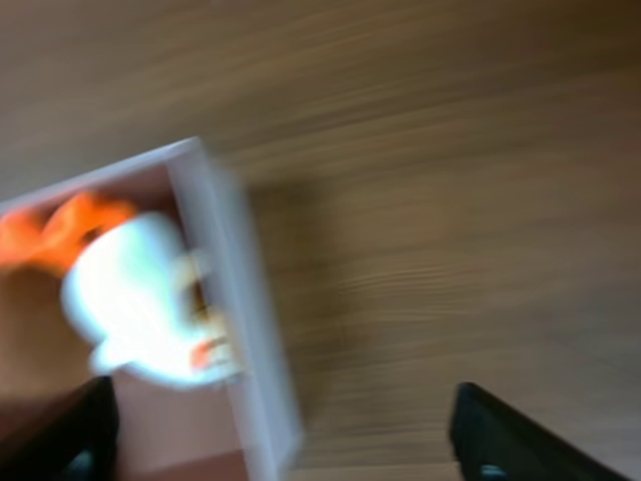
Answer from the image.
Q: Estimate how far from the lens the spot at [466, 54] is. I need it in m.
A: 0.324
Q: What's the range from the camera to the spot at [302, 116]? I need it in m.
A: 0.333
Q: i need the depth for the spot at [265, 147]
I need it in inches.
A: 13.1
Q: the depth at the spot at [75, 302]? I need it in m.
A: 0.263
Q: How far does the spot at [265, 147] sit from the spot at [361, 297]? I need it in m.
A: 0.135
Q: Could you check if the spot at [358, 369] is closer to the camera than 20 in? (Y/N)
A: Y
